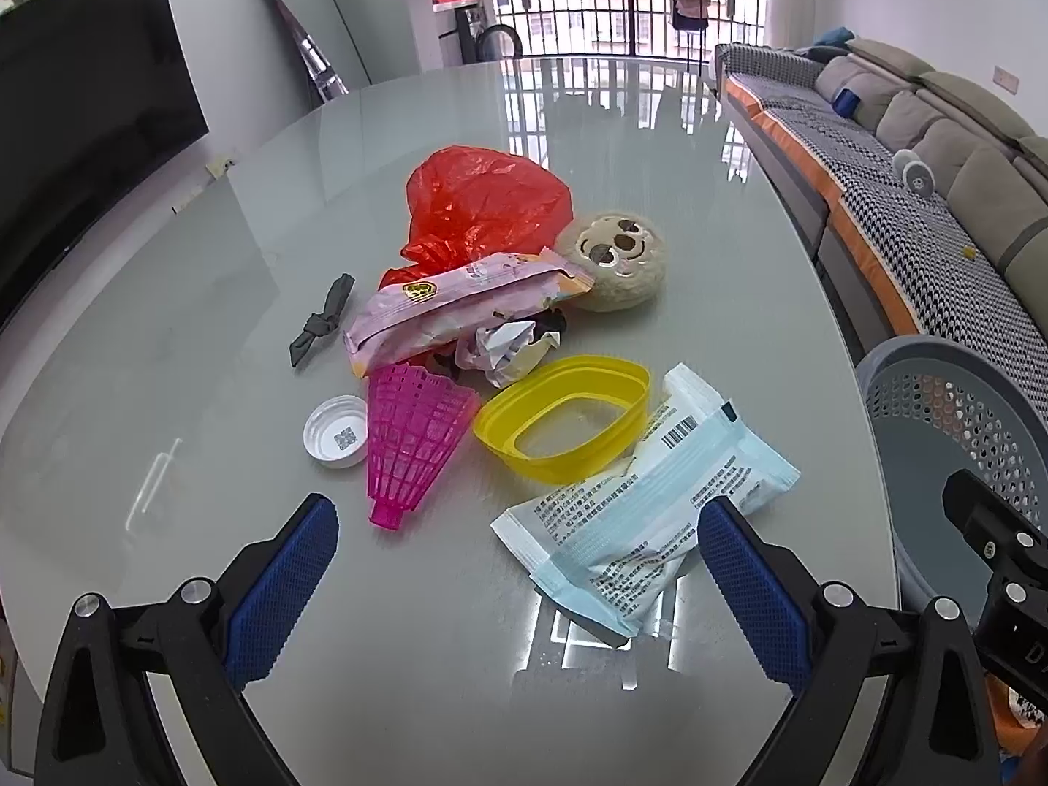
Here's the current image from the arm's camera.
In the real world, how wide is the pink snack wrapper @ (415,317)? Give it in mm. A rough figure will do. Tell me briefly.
30 mm or so.

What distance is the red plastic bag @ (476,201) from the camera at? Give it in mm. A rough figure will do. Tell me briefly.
Looks like 237 mm.

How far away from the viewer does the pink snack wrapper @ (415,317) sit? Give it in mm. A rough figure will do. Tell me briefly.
Somewhere near 194 mm.

